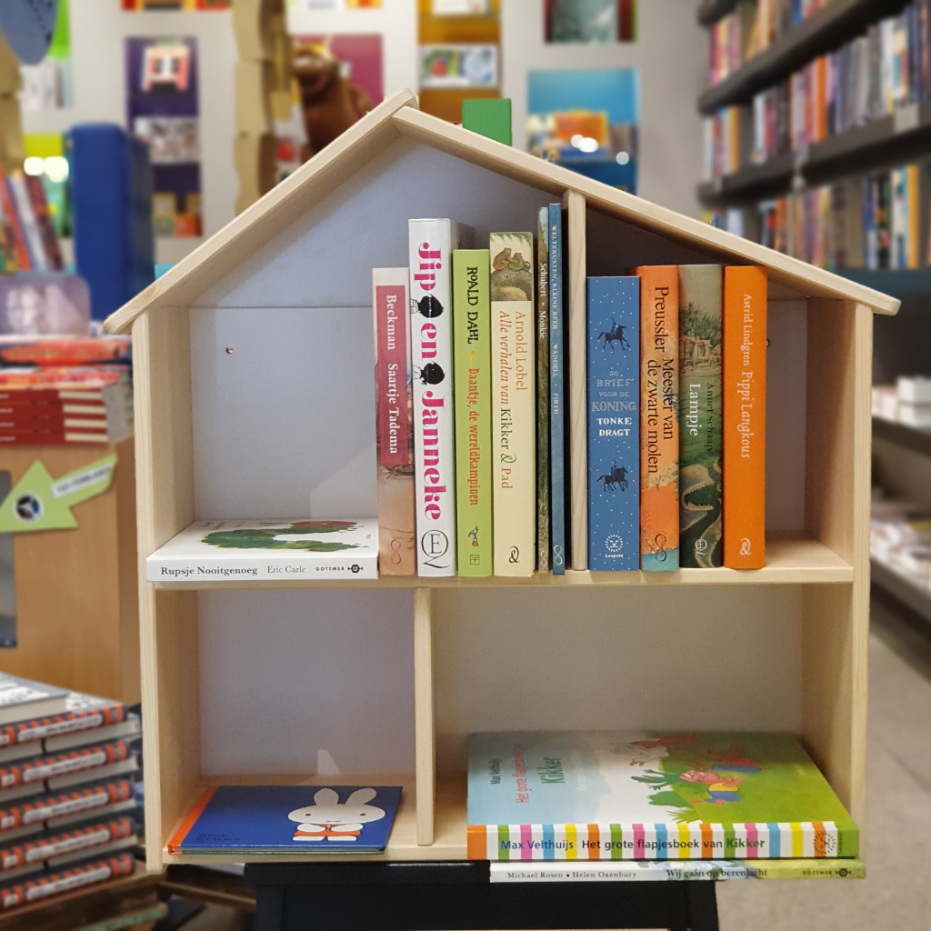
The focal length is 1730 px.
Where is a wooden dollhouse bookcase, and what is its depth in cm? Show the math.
Position in the image: (465, 640)
Edges: (141, 455), (866, 573)
Size in pixels = √((866 - 141)² + (573 - 455)²) = 735 px
True size ≈ 56.5 cm
Depth = focal length · true size / size in pixels = 1730 · 56.5 / 735 = 133.0 cm
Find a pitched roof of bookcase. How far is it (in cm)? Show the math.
Position in the image: (485, 157)
Edges: (111, 314), (898, 303)
Size in pixels = √((898 - 111)² + (314 - 303)²) = 787 px
True size ≈ 53.9 cm
Depth = focal length · true size / size in pixels = 1730 · 53.9 / 787 = 118.5 cm
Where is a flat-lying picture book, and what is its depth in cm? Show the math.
Position in the image: (652, 798)
Edges: (470, 792), (842, 806)
Size in pixels = √((842 - 470)² + (806 - 792)²) = 372 px
True size ≈ 26.7 cm
Depth = focal length · true size / size in pixels = 1730 · 26.7 / 372 = 124.2 cm
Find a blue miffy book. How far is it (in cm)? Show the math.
Position in the image: (289, 819)
Edges: (176, 830), (395, 812)
Size in pixels = √((395 - 176)² + (830 - 812)²) = 220 px
True size ≈ 16.0 cm
Depth = focal length · true size / size in pixels = 1730 · 16.0 / 220 = 125.8 cm
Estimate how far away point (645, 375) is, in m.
1.184
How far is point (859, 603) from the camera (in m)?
1.209
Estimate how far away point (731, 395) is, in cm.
119.2
